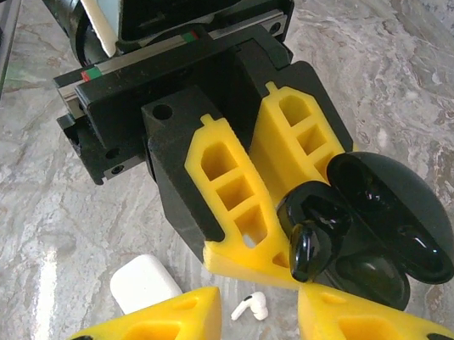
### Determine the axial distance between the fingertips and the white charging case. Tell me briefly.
Something like 13.5 centimetres.

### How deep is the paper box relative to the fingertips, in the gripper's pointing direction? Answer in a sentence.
This photo doesn't show any paper box.

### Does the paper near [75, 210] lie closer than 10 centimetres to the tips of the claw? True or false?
I can't tell, because I don't see any paper.

